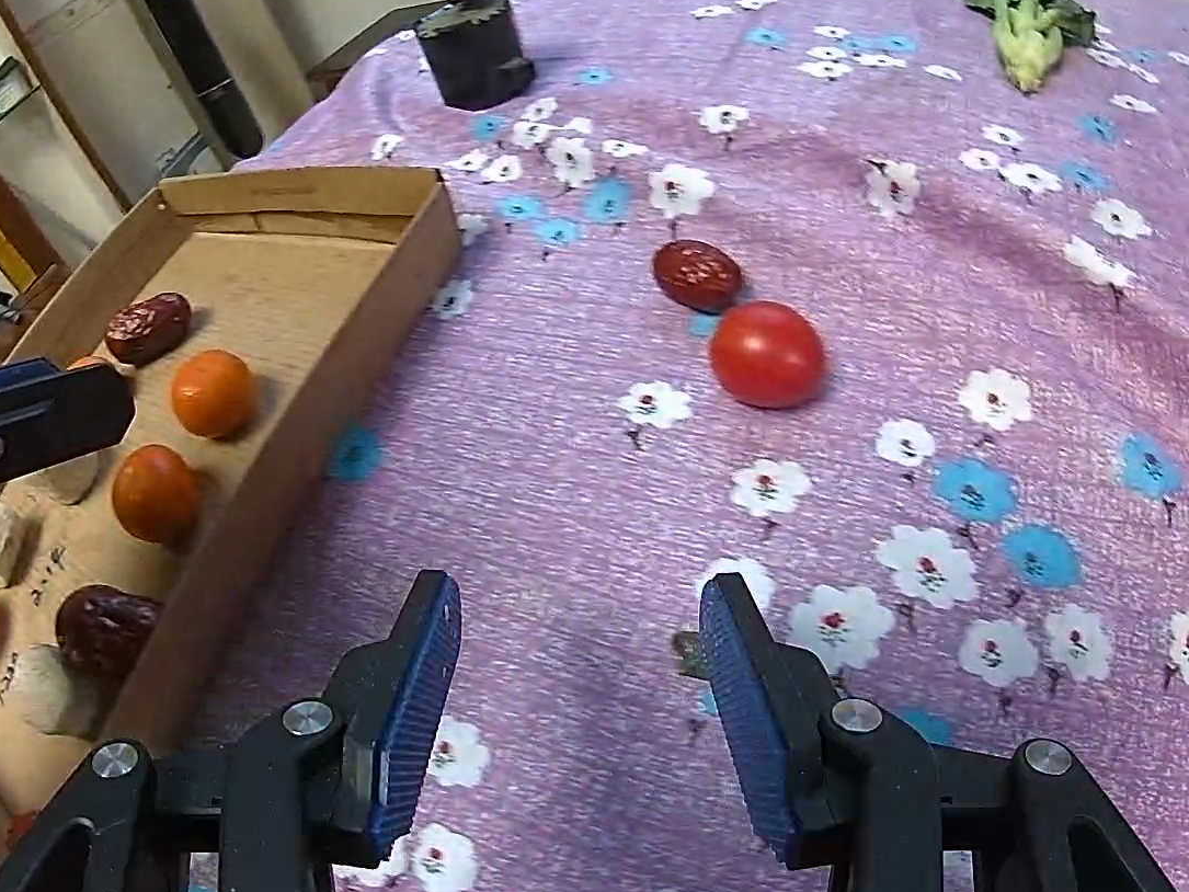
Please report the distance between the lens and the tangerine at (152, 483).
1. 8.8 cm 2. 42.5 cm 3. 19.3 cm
3
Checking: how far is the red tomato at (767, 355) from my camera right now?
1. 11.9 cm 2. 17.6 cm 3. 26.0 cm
2
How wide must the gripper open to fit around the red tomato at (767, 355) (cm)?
3.2 cm
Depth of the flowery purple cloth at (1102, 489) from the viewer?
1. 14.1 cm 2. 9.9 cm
1
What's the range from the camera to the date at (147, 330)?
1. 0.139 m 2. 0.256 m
2
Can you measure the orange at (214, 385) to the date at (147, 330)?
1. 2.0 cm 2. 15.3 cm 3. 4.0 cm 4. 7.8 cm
4
